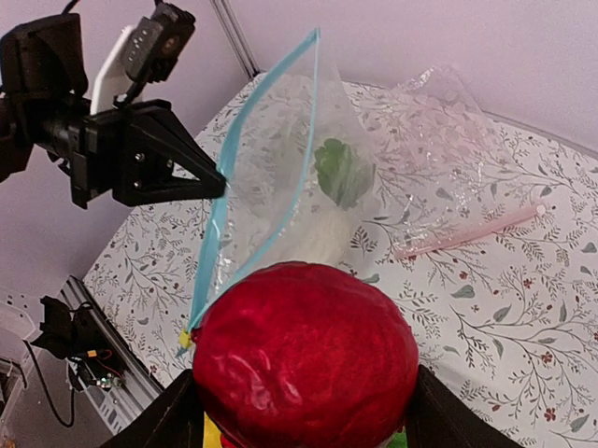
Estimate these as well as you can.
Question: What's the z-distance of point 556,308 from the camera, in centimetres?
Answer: Somewhere near 32.2 centimetres.

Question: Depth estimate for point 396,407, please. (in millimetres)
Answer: 72 millimetres from the camera.

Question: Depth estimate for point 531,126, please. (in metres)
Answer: About 0.487 metres.

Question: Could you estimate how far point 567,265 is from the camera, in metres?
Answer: 0.343 metres, roughly.

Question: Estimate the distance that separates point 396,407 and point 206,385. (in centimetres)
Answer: Straight line: 5.1 centimetres.

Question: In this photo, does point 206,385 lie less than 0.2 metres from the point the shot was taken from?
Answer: yes

